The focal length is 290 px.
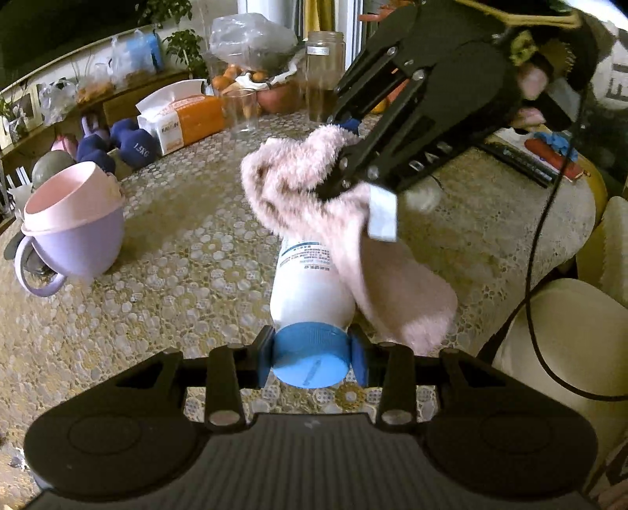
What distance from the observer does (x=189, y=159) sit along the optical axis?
40.6 centimetres

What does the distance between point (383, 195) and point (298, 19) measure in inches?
67.68

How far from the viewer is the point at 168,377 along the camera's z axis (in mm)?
73

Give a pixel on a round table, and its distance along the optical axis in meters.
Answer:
(177, 275), 0.244 meters

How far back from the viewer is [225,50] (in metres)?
0.400

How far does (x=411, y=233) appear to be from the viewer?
28.4 centimetres

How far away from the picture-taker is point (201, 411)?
0.163 metres

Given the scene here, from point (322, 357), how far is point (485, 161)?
47.2 cm

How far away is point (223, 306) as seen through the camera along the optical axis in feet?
0.728

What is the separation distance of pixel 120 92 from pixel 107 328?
1.524 metres

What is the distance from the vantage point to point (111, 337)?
7.69 inches

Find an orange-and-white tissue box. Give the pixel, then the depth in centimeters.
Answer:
[185, 118], 40.7 centimeters

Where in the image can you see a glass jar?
(326,75)

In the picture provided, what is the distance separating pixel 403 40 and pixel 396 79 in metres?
0.026

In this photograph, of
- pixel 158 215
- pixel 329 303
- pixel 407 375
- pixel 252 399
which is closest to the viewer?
pixel 407 375

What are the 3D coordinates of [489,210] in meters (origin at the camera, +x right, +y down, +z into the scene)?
(0.226, -0.065, 0.318)

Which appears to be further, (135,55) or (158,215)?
(135,55)

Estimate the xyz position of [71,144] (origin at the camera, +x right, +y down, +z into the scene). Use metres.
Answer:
(-1.268, -0.620, 1.071)

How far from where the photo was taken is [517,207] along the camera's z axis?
32.8cm

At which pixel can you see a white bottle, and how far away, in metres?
(310, 292), 0.150 metres

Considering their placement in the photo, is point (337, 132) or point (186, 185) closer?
point (337, 132)
